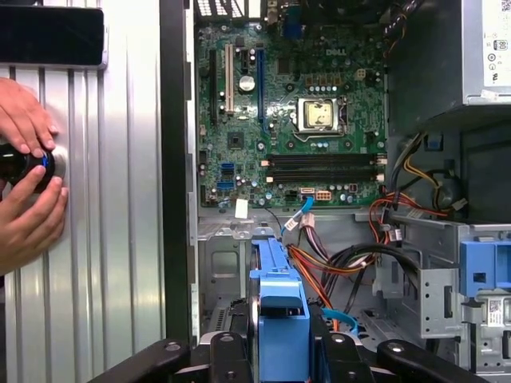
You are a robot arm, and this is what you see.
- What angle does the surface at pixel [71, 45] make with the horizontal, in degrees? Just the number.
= 1
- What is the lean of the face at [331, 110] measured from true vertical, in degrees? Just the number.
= 85
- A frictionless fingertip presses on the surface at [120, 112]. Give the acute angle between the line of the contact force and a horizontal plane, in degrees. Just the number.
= 90
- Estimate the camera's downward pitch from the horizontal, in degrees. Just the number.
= 89
